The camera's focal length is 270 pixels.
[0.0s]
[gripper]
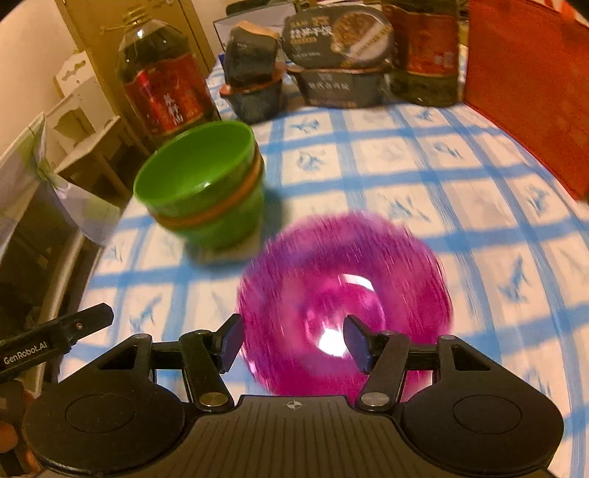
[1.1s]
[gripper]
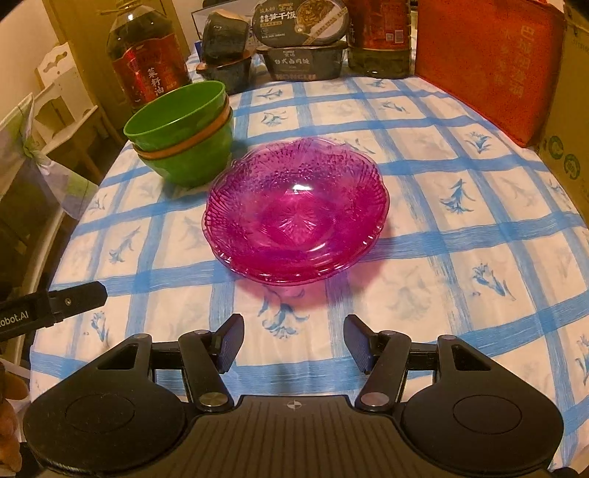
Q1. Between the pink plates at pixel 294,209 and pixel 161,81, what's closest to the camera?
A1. The pink plates at pixel 294,209 is closer to the camera.

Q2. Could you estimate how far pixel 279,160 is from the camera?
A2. Close to 0.315 m.

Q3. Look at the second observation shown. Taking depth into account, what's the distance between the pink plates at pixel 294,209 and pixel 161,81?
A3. Around 0.426 m.

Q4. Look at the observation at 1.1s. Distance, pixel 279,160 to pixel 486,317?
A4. 0.284 m

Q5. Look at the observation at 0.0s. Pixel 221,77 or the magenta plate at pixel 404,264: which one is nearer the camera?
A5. It looks like the magenta plate at pixel 404,264 is nearer.

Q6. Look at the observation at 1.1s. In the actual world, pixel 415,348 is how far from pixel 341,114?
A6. Roughly 0.431 m in a straight line.

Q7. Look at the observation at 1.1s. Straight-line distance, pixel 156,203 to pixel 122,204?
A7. Estimated: 0.079 m.

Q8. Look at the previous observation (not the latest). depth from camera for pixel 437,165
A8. About 0.344 m.

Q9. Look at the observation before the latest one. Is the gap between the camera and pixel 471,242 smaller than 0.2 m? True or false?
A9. false

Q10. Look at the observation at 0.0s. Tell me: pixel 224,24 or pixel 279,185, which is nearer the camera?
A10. Going with pixel 279,185.

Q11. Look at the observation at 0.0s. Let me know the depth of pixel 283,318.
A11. Looks like 0.263 m.

